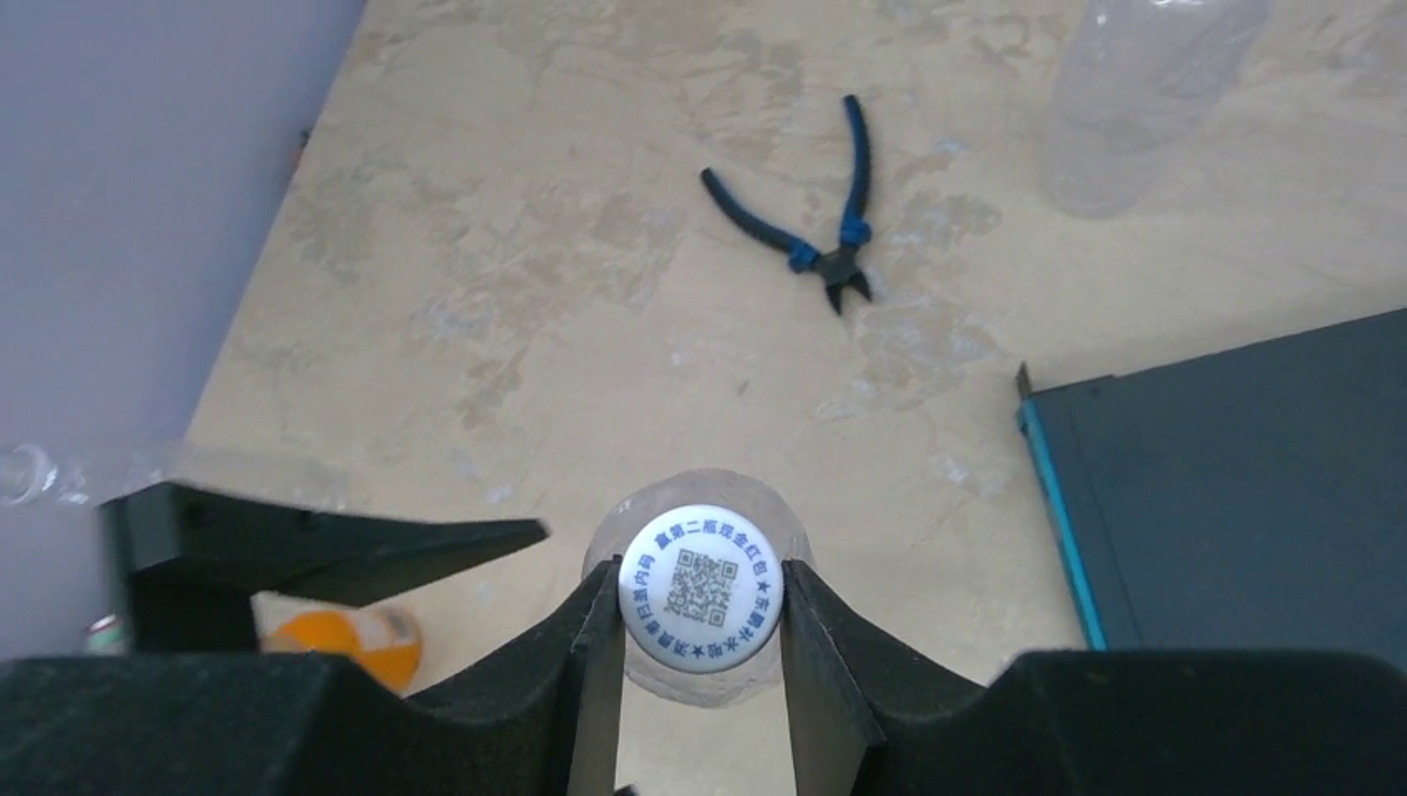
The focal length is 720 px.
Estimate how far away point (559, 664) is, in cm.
8.6
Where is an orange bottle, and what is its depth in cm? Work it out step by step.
Location: (374, 634)
Opposite edges: (296, 618), (421, 658)
Span in pixels = sqrt((421 - 296)^2 + (658 - 618)^2) = 131 px
Physical span: about 8.8 cm
Depth = focal length * physical span / span in pixels = 720 * 8.8 / 131 = 48.4 cm
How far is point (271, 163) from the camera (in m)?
0.658
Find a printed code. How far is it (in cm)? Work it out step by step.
Location: (701, 587)
Opposite edges: (693, 619), (709, 558)
Span in pixels = sqrt((709 - 693)^2 + (619 - 558)^2) = 63 px
Physical span: about 1.1 cm
Depth = focal length * physical span / span in pixels = 720 * 1.1 / 63 = 12.6 cm
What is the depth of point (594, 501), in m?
0.494
